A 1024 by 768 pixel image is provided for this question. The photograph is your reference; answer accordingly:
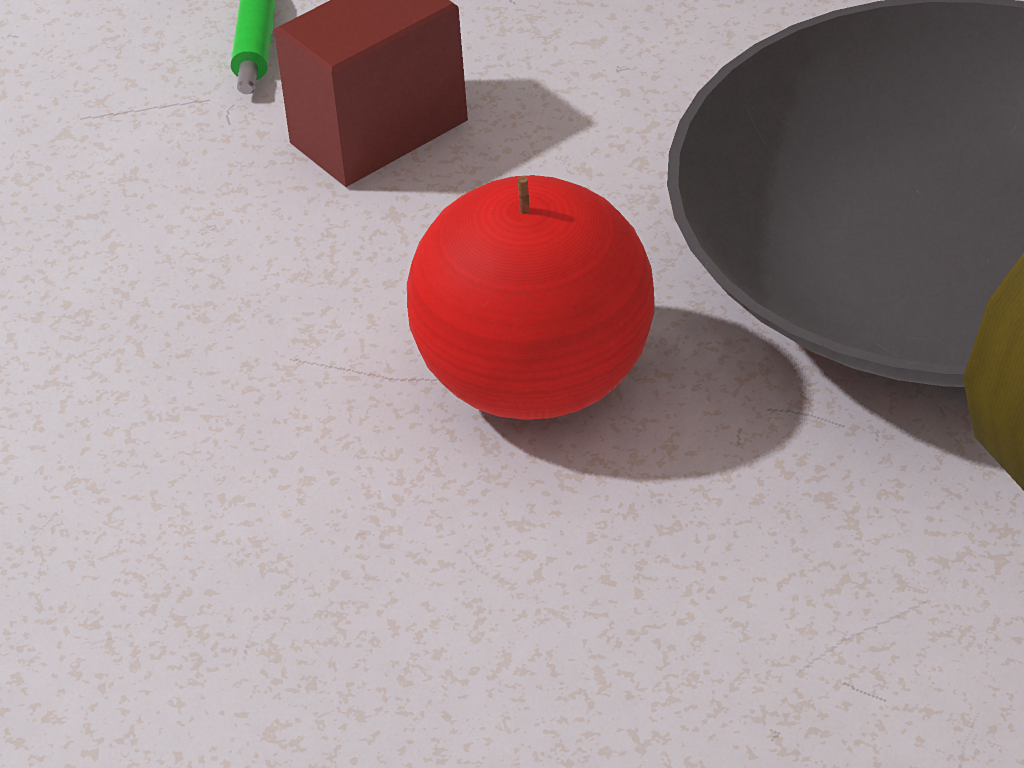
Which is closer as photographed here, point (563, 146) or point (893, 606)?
point (893, 606)

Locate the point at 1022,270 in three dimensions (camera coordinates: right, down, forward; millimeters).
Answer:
(68, -15, 370)

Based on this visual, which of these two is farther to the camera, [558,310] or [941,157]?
[941,157]

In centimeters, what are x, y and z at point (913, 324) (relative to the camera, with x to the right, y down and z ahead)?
(10.6, -1.6, 73.1)

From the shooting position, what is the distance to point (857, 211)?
0.77 m

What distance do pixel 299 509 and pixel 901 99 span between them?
0.22 metres

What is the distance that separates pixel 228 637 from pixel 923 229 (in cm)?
22.7

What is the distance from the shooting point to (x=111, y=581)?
686 millimetres

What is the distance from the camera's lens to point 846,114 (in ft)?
2.57

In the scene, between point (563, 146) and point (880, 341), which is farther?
point (563, 146)

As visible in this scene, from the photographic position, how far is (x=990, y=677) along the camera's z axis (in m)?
0.65

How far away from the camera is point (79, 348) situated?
74.8 cm

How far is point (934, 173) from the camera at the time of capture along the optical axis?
77.5cm

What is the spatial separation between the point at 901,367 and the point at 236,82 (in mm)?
249

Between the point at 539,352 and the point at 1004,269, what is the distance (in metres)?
0.14

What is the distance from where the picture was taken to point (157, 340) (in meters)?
0.75

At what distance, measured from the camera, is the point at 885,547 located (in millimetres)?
680

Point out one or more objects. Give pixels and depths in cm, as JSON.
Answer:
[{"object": "block", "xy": [370, 81], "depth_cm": 77.2}]
